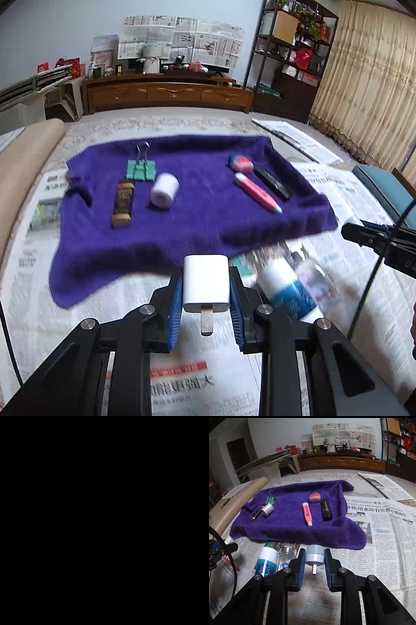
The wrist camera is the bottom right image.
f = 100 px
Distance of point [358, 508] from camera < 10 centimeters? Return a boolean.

false

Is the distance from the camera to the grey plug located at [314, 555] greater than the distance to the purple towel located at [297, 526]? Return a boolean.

false

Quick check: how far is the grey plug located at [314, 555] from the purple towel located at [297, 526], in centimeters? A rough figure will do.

They're about 9 centimeters apart.

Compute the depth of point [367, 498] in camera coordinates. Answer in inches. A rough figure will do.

Estimated at 11 inches.

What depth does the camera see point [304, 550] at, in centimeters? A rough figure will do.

It's roughly 11 centimeters from the lens.

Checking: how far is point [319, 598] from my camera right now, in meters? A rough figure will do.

Its depth is about 0.12 meters.

